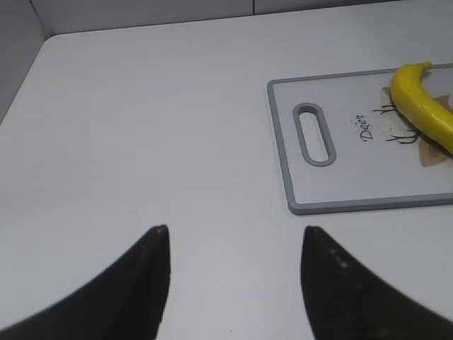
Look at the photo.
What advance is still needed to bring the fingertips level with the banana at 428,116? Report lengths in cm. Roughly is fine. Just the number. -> 30
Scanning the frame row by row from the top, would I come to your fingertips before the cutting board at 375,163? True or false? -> false
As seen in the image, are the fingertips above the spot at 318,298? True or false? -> true
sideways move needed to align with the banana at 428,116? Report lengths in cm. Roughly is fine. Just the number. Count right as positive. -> +23
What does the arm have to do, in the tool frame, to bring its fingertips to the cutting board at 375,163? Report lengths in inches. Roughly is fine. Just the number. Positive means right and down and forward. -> (+7, +3, +11)
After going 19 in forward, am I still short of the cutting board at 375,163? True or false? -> false
